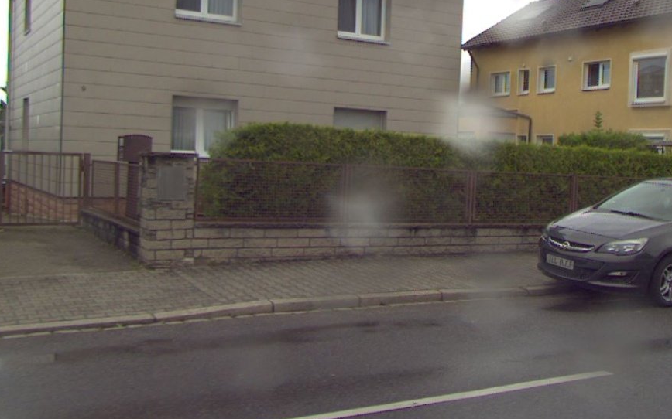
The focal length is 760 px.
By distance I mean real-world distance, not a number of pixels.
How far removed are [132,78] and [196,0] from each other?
84.9 inches

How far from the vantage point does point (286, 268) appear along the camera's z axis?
9885 mm

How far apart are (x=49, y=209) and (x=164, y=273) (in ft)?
24.0

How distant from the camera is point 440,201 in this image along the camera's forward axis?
501 inches

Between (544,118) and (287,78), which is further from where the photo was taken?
(544,118)

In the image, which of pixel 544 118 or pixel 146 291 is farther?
pixel 544 118

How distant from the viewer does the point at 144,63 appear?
15.4m

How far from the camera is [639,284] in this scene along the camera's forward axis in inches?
356

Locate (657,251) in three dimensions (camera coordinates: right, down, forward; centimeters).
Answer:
(385, 48, 909)

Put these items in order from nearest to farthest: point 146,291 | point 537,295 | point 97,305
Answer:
point 97,305 < point 146,291 < point 537,295

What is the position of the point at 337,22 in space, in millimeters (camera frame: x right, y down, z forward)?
(42, -4295, 17983)

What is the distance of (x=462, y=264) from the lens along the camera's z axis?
11.0m

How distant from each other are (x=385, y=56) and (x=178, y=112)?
16.8ft

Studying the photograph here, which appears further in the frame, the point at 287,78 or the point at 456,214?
the point at 287,78

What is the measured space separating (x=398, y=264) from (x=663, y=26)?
20.3m

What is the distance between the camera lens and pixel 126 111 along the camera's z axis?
50.2 ft

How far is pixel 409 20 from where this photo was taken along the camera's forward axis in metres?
18.4

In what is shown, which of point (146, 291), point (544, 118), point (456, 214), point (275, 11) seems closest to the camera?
point (146, 291)

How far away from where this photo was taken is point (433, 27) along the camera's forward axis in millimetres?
18791

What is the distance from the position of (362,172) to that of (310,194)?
949 millimetres

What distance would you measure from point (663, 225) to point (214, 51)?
1004cm

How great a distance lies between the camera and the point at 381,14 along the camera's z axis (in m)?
18.3

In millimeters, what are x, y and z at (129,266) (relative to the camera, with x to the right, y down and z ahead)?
(-2580, 675, 9623)
